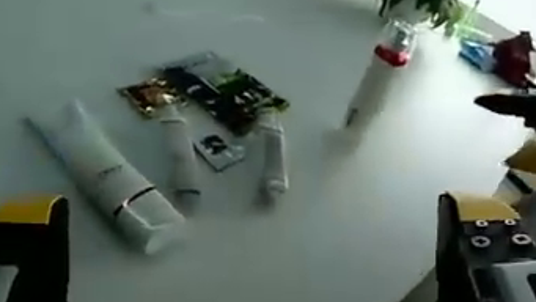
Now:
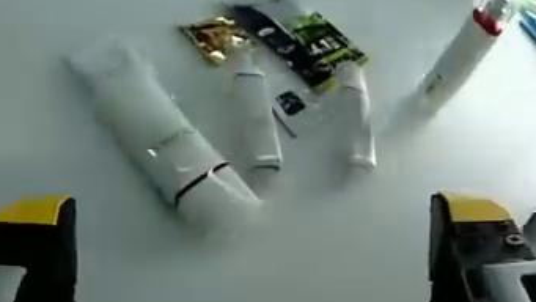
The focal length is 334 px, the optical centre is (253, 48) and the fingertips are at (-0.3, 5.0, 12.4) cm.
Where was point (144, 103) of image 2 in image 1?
[89, 147]
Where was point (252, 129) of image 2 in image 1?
[174, 164]
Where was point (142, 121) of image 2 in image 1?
[88, 161]
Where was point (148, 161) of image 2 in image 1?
[94, 191]
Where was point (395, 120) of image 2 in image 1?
[314, 152]
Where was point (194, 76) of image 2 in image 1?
[132, 127]
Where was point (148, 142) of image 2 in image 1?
[93, 176]
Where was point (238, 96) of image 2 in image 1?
[165, 140]
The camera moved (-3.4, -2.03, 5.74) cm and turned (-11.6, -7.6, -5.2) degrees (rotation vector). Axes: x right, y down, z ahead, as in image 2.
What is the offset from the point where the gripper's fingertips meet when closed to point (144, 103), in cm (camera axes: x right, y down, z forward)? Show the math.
Same point in image 1: (89, 147)
Lens distortion: too large to triangulate
Estimated depth ≈ 22.5 cm
Right of the camera ≈ -7.7 cm
Down from the camera ≈ 3.9 cm
From the fingertips = (right, down, depth) − fingertips = (-7.7, 3.9, 22.5) − (-0.3, 5.0, 12.4) = (-7.4, -1.1, 10.1) cm
Is that point where the fingertips would close? no
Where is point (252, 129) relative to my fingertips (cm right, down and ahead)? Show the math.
Same point in image 1: (174, 164)
Lens distortion: too large to triangulate
Estimated depth ≈ 23.1 cm
Right of the camera = (x − centre x) × depth ÷ focal length = (252 − 253) × 23.1 ÷ 334 = -0.1 cm
Down from the camera = (y − centre y) × depth ÷ focal length = (129 − 48) × 23.1 ÷ 334 = 5.6 cm
From the fingertips = (right, down, depth) − fingertips = (-0.1, 5.6, 23.1) − (-0.3, 5.0, 12.4) = (0.2, 0.6, 10.7) cm
Is that point where the fingertips would close? no
